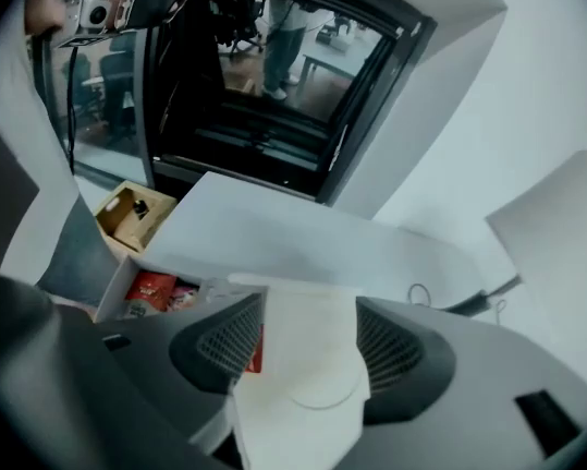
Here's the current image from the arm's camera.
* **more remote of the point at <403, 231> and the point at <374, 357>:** the point at <403, 231>
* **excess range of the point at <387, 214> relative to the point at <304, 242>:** 0.097m
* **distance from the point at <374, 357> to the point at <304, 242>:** 0.221m
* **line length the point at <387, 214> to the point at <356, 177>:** 0.231m
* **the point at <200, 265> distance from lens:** 0.215m
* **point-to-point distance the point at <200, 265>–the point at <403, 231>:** 0.495m
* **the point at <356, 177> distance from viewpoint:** 0.556m
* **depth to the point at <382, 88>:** 0.353m
